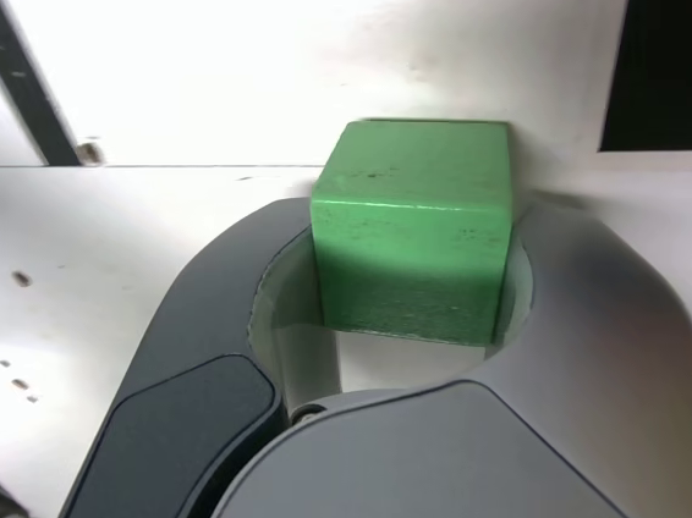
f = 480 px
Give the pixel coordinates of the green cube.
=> x=416, y=227
